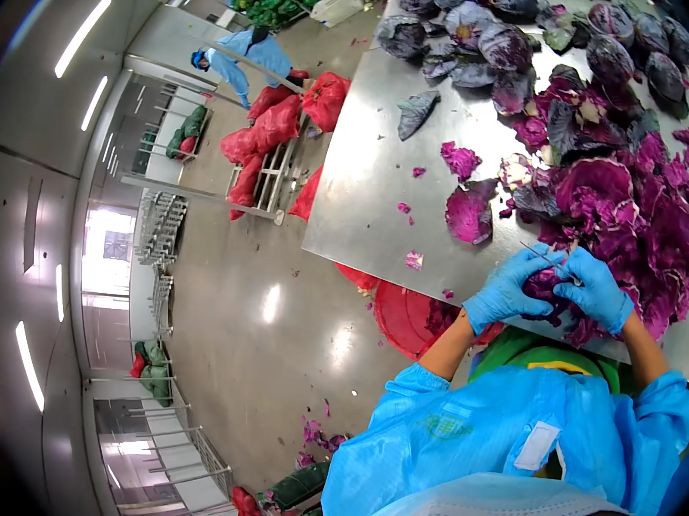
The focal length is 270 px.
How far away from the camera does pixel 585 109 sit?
0.279 meters

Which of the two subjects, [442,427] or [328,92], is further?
[328,92]

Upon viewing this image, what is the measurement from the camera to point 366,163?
2.250 ft

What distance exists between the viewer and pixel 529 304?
306 millimetres

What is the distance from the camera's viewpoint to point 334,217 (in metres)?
0.745

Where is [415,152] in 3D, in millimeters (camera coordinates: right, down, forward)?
(170, -256, 591)

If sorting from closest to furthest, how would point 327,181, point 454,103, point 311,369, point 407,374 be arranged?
1. point 407,374
2. point 454,103
3. point 327,181
4. point 311,369

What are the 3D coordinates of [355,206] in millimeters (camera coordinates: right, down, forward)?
(30, -137, 695)

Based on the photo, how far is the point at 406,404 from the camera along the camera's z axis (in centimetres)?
30.6

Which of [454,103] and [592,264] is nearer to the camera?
[592,264]

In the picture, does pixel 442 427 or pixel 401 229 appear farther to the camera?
pixel 401 229

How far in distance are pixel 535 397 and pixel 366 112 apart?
79.5cm

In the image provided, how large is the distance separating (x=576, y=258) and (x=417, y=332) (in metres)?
0.743

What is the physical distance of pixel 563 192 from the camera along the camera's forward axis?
318 millimetres

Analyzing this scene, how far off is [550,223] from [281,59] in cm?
235.3

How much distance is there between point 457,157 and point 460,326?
1.164ft

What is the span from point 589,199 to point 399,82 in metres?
0.602

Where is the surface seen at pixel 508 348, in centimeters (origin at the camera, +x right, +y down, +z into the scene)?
(33.5, 19.1, 44.9)

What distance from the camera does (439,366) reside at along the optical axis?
1.175ft

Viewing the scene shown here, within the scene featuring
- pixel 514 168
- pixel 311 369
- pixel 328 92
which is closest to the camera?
pixel 514 168

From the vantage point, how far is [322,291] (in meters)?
1.854

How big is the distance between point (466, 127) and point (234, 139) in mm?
2748

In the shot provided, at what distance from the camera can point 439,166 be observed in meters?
0.542
